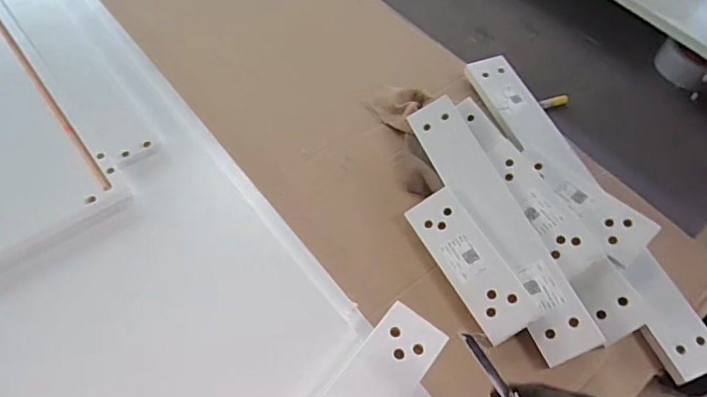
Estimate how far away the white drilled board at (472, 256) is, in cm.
64.3
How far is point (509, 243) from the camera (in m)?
0.656
